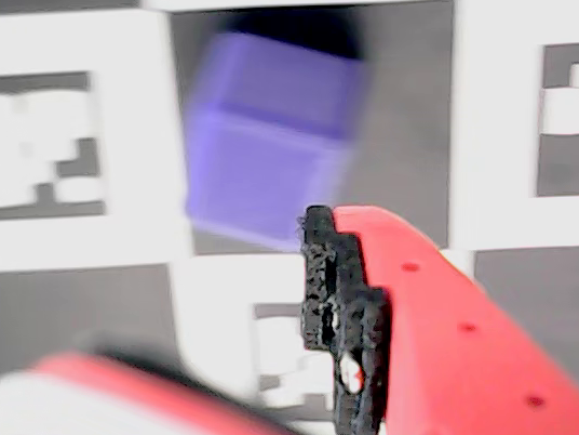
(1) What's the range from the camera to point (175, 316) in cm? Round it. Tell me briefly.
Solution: Close to 28 cm.
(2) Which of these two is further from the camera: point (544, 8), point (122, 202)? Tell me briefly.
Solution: Point (122, 202) is further.
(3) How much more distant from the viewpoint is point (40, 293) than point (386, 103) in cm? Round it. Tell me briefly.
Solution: I'd say 5 cm.
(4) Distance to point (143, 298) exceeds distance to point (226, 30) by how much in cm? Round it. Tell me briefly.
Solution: Close to 5 cm.
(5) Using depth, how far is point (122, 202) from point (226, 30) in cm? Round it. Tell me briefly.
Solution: Somewhere around 7 cm.
